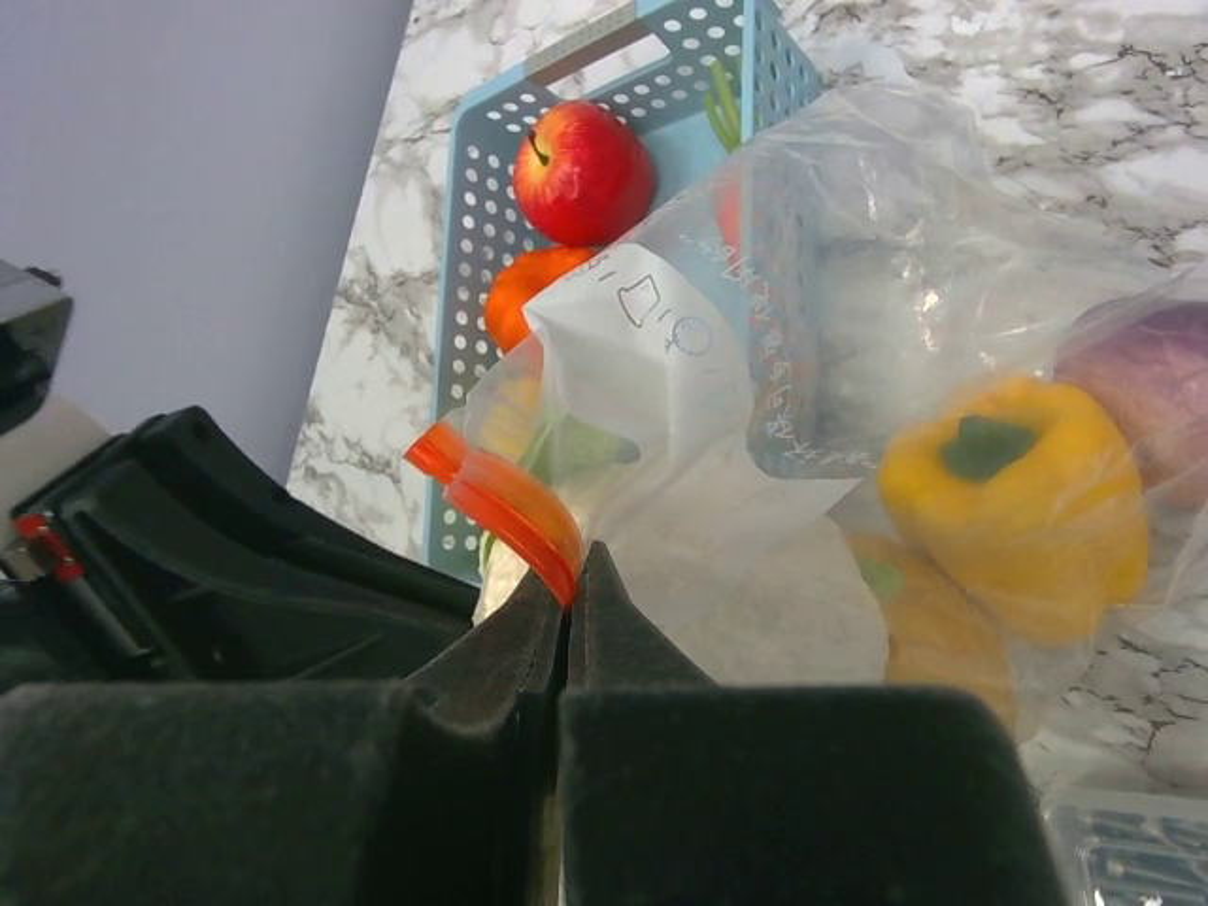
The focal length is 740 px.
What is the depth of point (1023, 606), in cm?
26.0
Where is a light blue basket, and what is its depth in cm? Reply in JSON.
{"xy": [655, 102], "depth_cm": 41.8}
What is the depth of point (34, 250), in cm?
57.5
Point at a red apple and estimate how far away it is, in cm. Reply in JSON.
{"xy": [586, 170], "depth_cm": 39.6}
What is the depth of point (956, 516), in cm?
25.8
